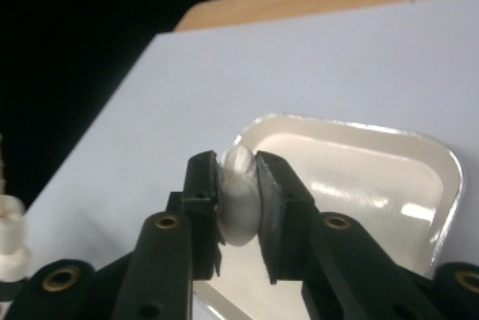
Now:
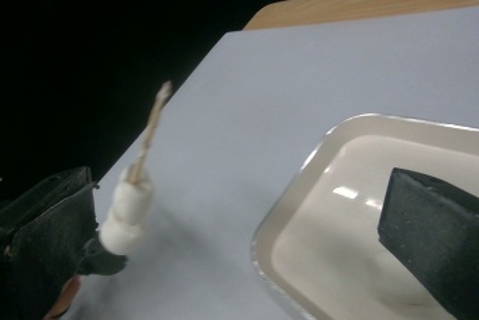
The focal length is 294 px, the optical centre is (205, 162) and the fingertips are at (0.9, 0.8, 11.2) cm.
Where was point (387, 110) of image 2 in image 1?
[296, 108]
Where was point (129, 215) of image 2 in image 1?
[2, 246]
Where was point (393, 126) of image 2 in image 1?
[294, 124]
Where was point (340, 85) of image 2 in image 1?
[256, 85]
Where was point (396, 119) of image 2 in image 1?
[294, 118]
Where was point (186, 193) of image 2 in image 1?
[113, 202]
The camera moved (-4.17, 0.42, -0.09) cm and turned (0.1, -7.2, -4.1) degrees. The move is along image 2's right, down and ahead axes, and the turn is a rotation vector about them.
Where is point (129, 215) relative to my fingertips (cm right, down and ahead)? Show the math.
Match in image 1: (2, 246)
Lens distortion: small
Without the rotation = (2, 246) rotated by (-0.1, 7.2, 4.1) degrees = (47, 228)
Parallax in x = 47 - 129 = -82 px
Pixels from centre = 47 - 205 = -158 px
Depth = (focal length × move right - pixels from centre × move ahead) / parallax = (294 × (-4.17) - (-158) × (-0.09)) / (-82) = (-1225.98 - 14.22) / (-82) = -1240.2 / (-82) = 15.1 cm
Right of the camera = (x - centre x) × depth / focal length = (129 - 205) × 15.1 / 294 = -3.9 cm
Down from the camera = (y - centre y) × depth / focal length = (215 - 162) × 15.1 / 294 = 2.7 cm
From the fingertips = (right, down, depth) - fingertips = (-3.9, 2.7, 15.1) - (0.9, 0.8, 11.2) = (-4.8, 1.9, 3.9) cm
Is that point where the fingertips would close? no
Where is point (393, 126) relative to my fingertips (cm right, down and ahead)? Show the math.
Match in image 1: (294, 124)
Lens distortion: small
Without the rotation = (294, 124) rotated by (-0.1, 7.2, 4.1) degrees = (339, 131)
Parallax in x = 339 - 393 = -54 px
Pixels from centre = 339 - 205 = 134 px
Depth = (focal length × move right - pixels from centre × move ahead) / parallax = (294 × (-4.17) - 134 × (-0.09)) / (-54) = (-1225.98 - (-12.06)) / (-54) = -1213.92 / (-54) = 22.5 cm
Right of the camera ≈ 14.5 cm
Down from the camera ≈ -2.8 cm
From the fingertips = (right, down, depth) - fingertips = (14.5, -2.8, 22.5) - (0.9, 0.8, 11.2) = (13.6, -3.6, 11.3) cm
Is that point where the fingertips would close? no
